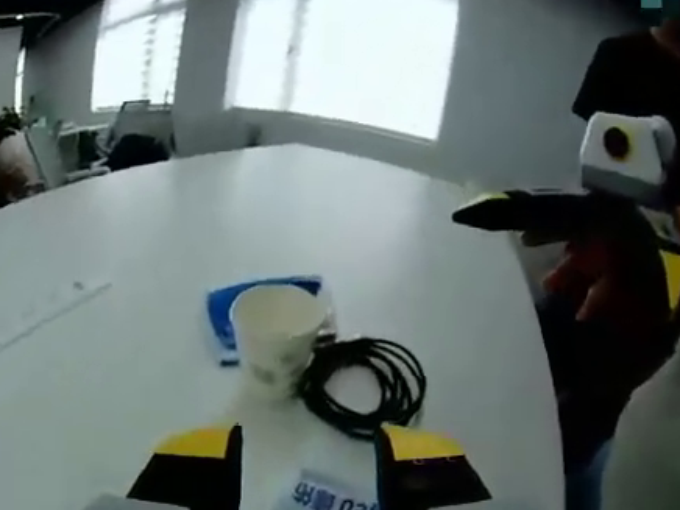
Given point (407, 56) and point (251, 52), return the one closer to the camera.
point (407, 56)

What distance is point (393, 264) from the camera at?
1.8ft

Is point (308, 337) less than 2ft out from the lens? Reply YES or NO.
YES

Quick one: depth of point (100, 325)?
1.0ft

